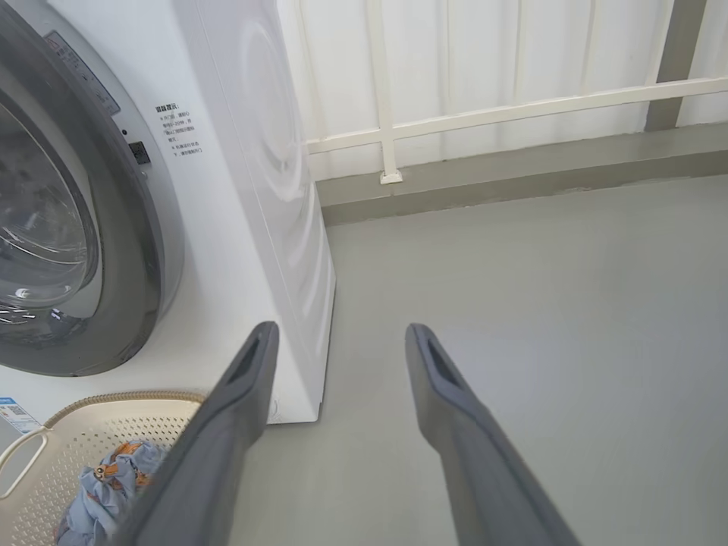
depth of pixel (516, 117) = 45 inches
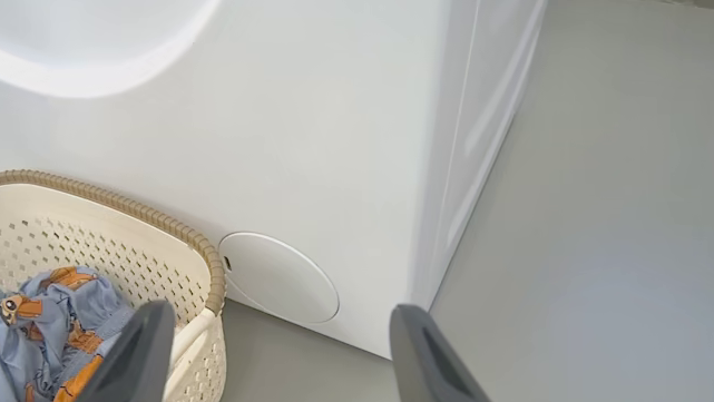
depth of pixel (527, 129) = 27 inches
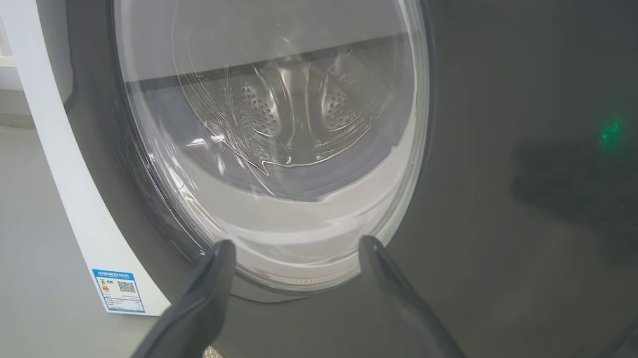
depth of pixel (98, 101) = 12 inches
